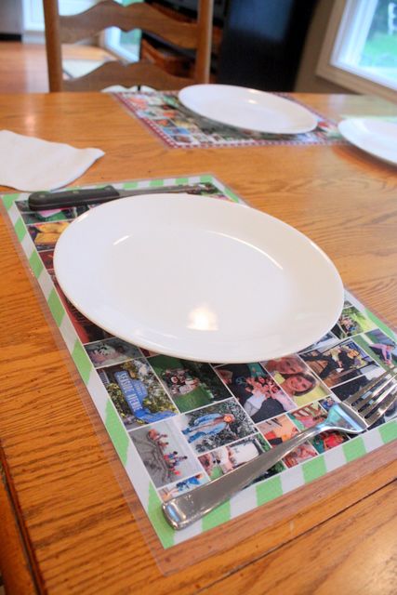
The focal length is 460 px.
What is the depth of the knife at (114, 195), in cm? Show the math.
Edge pixels: (27, 202), (198, 187)
Real size parallel to the image plane ≈ 23.6 cm
Size in pixels = √((198 − 27)² + (202 − 187)²) = 172 px
Depth = focal length × real size / size in pixels = 460 × 23.6 / 172 = 63.1 cm
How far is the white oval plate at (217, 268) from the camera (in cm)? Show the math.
Edge pixels: (53, 251), (342, 309)
Real size parallel to the image plane ≈ 32.6 cm
Size in pixels = √((342 − 53)² + (309 − 251)²) = 295 px
Depth = focal length × real size / size in pixels = 460 × 32.6 / 295 = 50.8 cm
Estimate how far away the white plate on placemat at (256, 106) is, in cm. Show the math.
Edge pixels: (177, 96), (317, 124)
Real size parallel to the image plane ≈ 33.3 cm
Size in pixels = √((317 − 177)² + (124 − 96)²) = 143 px
Depth = focal length × real size / size in pixels = 460 × 33.3 / 143 = 107.1 cm
